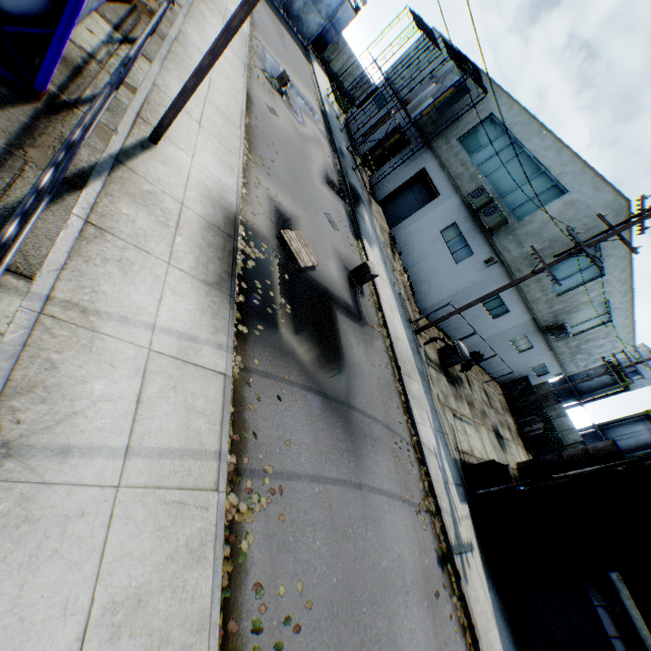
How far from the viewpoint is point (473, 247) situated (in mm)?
17859

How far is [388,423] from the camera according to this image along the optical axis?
1003 centimetres

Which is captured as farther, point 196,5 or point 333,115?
point 333,115

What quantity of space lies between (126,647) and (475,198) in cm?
2059

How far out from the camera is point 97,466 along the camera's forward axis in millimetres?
3709

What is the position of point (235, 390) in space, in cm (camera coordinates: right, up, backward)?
(-167, -120, -603)

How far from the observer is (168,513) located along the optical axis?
4.05 meters

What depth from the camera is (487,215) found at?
1703 centimetres

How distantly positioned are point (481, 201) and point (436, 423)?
40.3 ft

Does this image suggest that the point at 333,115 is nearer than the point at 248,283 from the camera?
No

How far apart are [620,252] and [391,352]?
13.5 m

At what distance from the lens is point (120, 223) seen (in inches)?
217

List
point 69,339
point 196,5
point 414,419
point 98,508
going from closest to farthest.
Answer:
point 98,508, point 69,339, point 414,419, point 196,5

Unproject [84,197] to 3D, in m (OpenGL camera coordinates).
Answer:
(-3.85, 2.04, -5.21)

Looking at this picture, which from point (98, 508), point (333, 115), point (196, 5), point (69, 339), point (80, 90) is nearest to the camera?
point (98, 508)

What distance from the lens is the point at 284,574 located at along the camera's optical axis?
16.7 ft

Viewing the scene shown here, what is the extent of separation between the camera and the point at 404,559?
7.55 m

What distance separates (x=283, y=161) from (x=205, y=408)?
1177cm

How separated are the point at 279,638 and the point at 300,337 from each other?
5.67 metres

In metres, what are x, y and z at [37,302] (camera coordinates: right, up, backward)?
(-3.55, 0.28, -4.00)

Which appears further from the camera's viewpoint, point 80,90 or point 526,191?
point 526,191

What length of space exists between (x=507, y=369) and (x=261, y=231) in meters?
24.8

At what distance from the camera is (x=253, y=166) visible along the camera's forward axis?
11.1 meters
